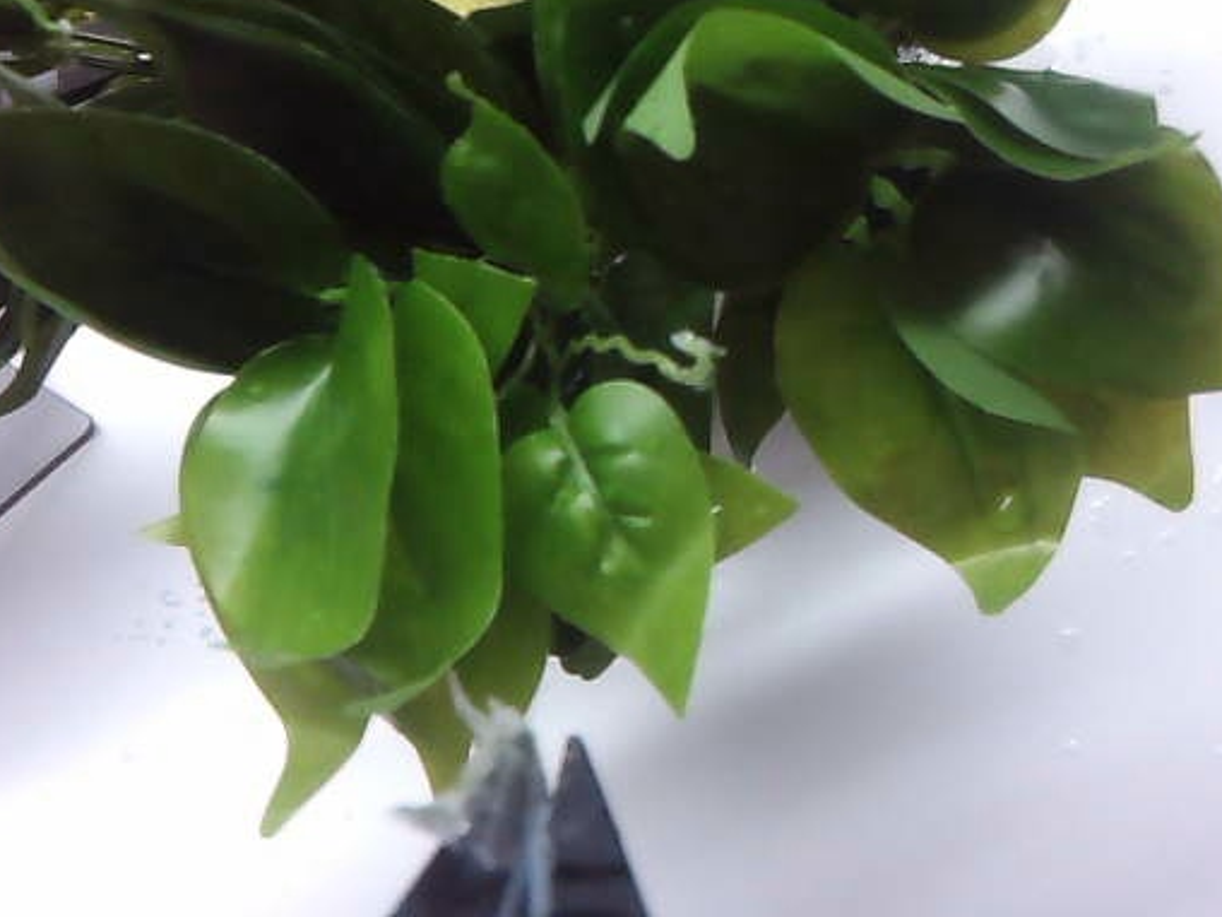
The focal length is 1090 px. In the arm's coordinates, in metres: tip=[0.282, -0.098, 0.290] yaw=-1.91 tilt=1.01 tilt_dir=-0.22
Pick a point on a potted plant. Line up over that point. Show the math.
Potted plant: pixel (653, 172)
Spot straight below the gripper: (777, 886)
Error right in the picture: about 0.003 m
Error up in the picture: about 0.087 m
Picture right, in the arm's axes = (cos(yaw), sin(yaw)) = (cos(-1.91), sin(-1.91)) = (-0.333, -0.943)
Picture up, in the arm's axes = (-sin(yaw), cos(yaw)) = (0.943, -0.333)
Move = error right * picture right + error up * picture up = 0.003 * (-0.333, -0.943) + 0.087 * (0.943, -0.333) = (0.081, -0.032) m
Target = tip + move = (0.282, -0.098) + (0.081, -0.032) = (0.363, -0.130) m
Distance to move = sqrt(0.081^2 + (-0.032)^2) = 0.087 m
Lined up before the move (within 0.02 m)? 0.087 >= 0.02, so no
